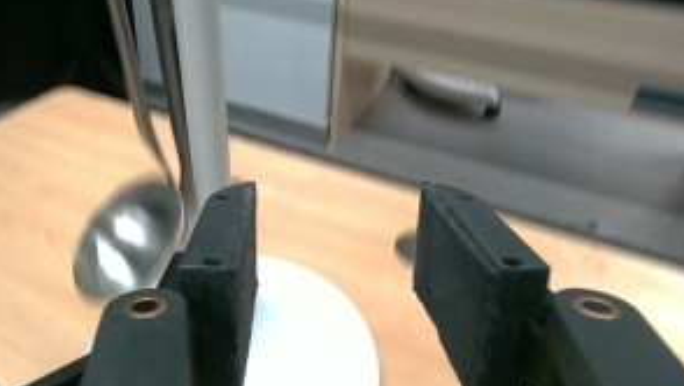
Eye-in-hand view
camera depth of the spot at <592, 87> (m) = 1.33
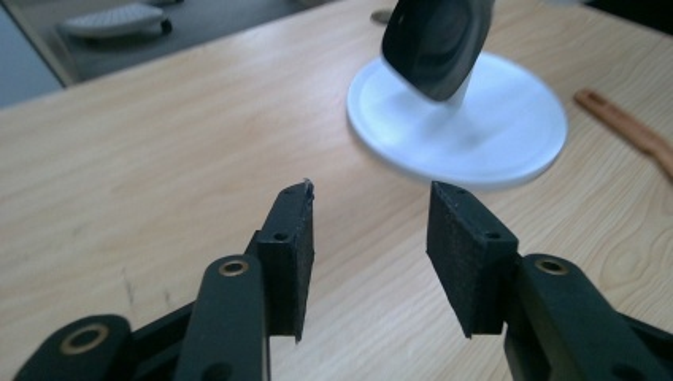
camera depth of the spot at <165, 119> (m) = 0.34
